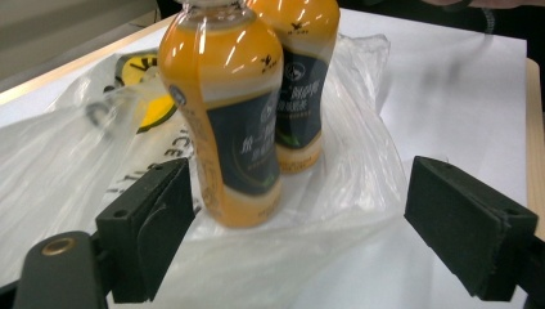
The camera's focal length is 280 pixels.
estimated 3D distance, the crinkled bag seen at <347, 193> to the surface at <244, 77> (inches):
6
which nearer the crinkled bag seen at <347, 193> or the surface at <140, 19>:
crinkled bag seen at <347, 193>
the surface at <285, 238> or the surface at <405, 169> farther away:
surface at <405, 169>
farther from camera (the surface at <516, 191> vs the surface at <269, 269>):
surface at <516, 191>
